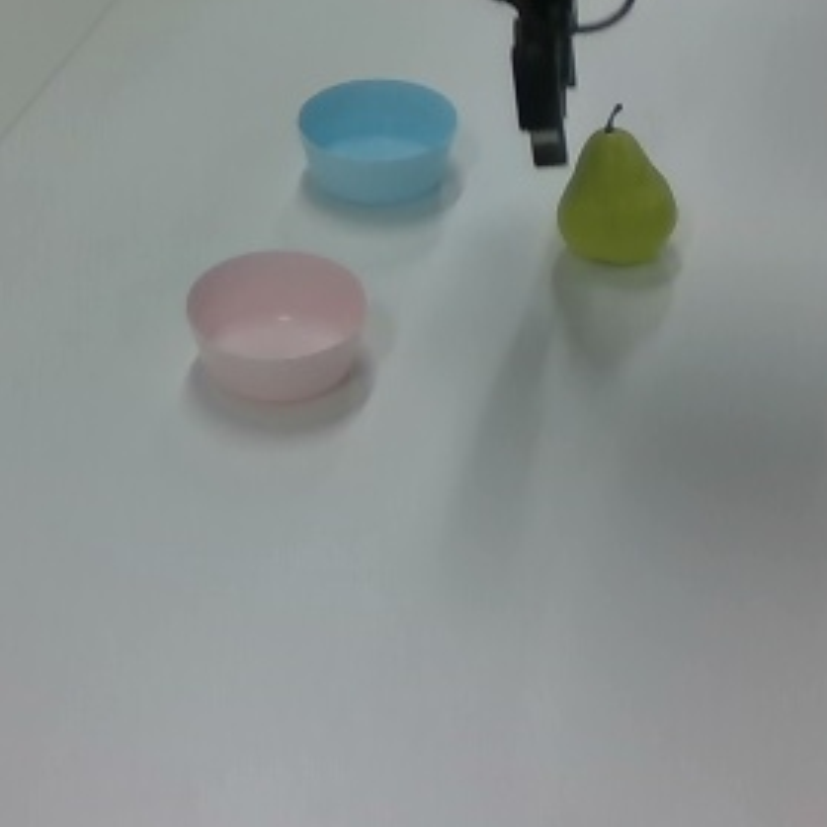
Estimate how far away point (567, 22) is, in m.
1.141
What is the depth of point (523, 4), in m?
1.118
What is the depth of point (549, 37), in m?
1.124
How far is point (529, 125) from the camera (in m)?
1.131
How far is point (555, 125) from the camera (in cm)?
112.6
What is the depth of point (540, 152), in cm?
116.3
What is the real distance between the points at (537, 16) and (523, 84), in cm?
4.4
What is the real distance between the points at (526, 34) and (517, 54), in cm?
2.5
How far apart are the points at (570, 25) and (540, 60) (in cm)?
5.1
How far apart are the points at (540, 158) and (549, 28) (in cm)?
8.9
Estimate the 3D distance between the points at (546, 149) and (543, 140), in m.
0.007
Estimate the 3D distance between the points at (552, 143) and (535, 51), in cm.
7.7
